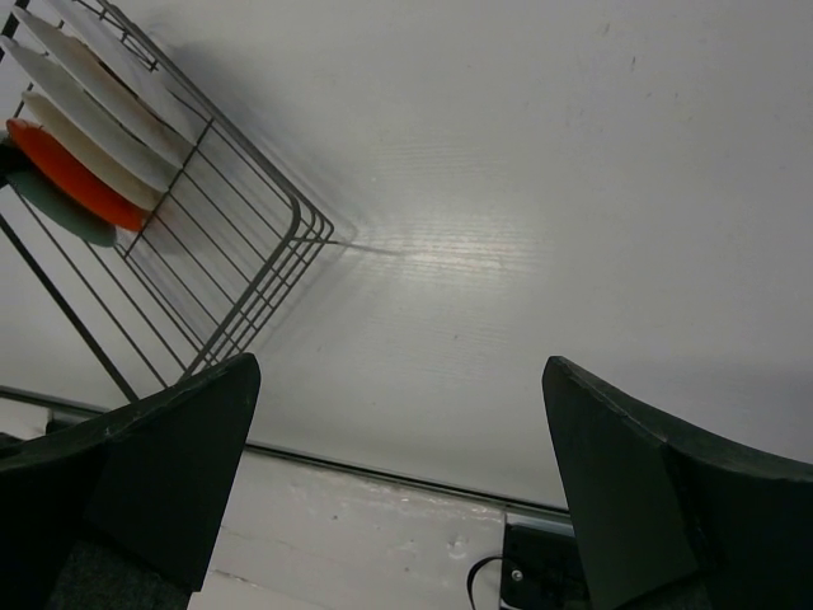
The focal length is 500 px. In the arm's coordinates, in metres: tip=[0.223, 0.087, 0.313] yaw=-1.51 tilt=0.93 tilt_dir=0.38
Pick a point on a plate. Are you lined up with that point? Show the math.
Plate: pixel (66, 50)
Going straight down, the gripper lands at: (539, 323)
Offset right in the image ≈ -0.344 m
Offset up in the image ≈ 0.216 m
Image right, in the arm's axes = (cos(yaw), sin(yaw)) = (cos(-1.51), sin(-1.51)) = (0.061, -0.998)
Image up, in the arm's axes = (-sin(yaw), cos(yaw)) = (0.998, 0.061)
Move = offset right × image right + offset up × image up = -0.344 × (0.061, -0.998) + 0.216 × (0.998, 0.061) = (0.195, 0.356) m
New position = tip + move = (0.223, 0.087) + (0.195, 0.356) = (0.418, 0.443) m
Length of the move = √(0.195² + 0.356²) = 0.406 m
Lined up (within 0.02 m)? 0.406 ≥ 0.02, so no
